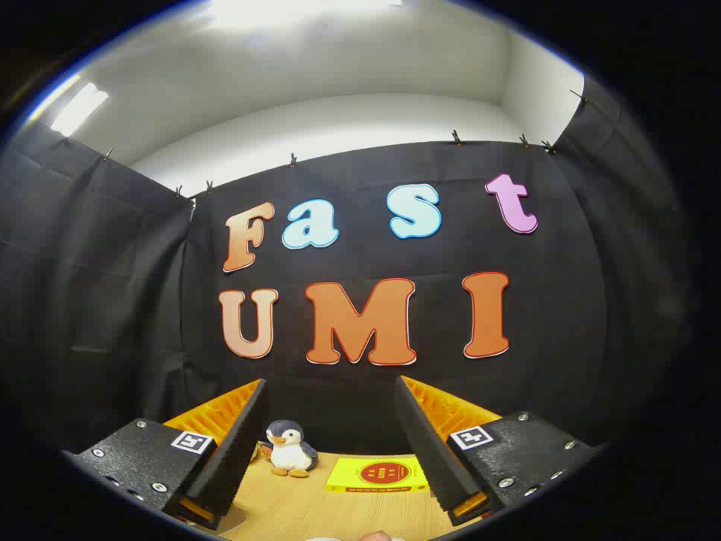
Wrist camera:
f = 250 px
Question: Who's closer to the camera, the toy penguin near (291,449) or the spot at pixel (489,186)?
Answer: the toy penguin near (291,449)

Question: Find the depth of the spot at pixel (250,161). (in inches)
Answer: 45.5 in

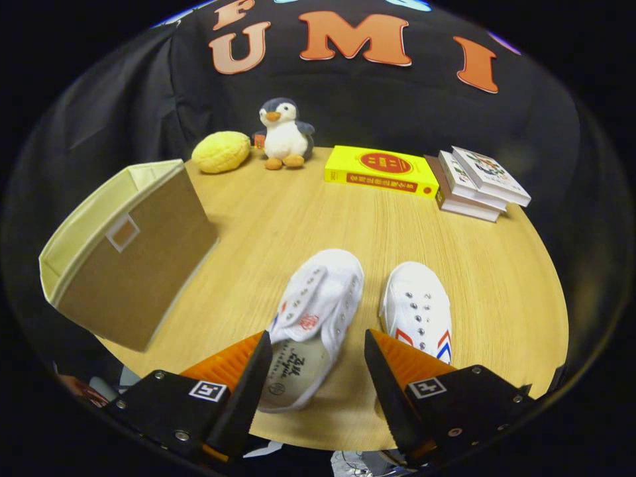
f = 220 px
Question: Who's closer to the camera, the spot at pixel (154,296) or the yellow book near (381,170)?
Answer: the spot at pixel (154,296)

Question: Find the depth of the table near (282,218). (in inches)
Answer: 15.4 in

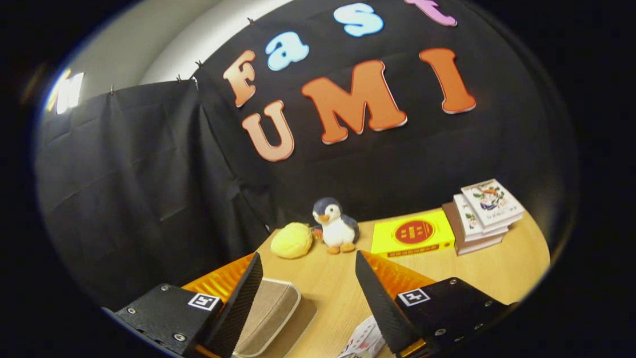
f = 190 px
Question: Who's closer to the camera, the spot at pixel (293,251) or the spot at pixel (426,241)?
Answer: the spot at pixel (426,241)

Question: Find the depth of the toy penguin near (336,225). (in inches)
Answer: 24.2 in

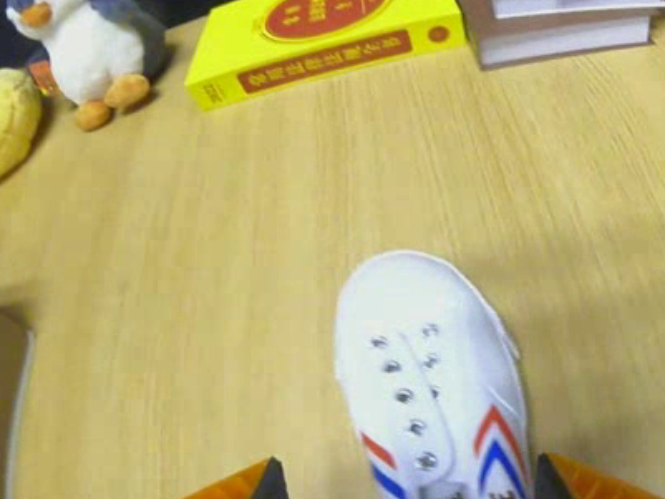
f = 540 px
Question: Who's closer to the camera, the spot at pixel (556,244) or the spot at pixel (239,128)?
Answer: the spot at pixel (556,244)

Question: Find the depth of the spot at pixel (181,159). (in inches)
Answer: 18.2 in

